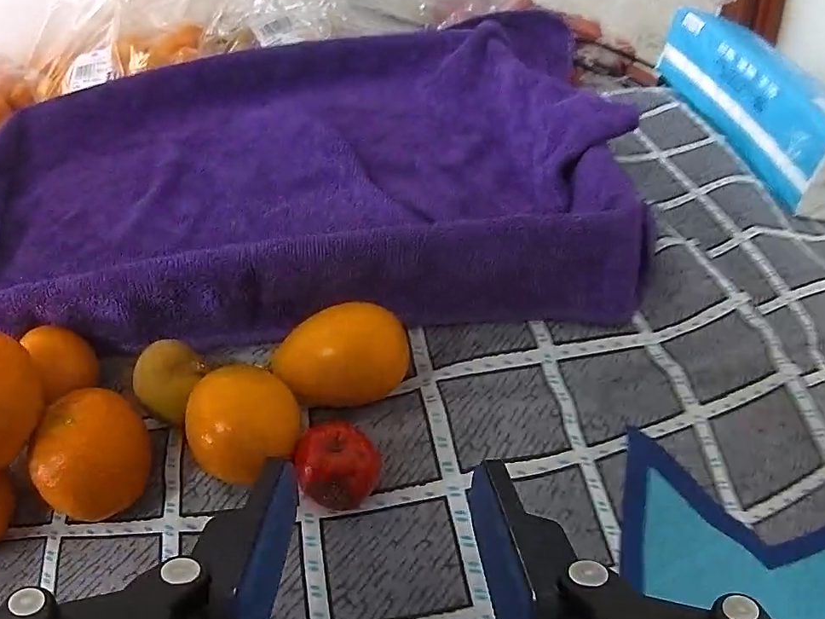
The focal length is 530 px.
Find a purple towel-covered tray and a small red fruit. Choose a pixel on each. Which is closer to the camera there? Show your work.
Purple towel-covered tray: at (289, 186), depth ≈ 23.5 cm
Small red fruit: at (337, 467), depth ≈ 13.4 cm
Compare the depths: 13.4 < 23.5
Closer to the camera: small red fruit
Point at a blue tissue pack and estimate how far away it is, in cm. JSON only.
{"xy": [775, 126], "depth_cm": 20.9}
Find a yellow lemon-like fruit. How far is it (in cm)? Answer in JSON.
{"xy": [344, 352], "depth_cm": 14.9}
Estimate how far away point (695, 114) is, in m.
0.261
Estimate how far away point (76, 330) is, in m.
0.163
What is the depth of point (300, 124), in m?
0.273
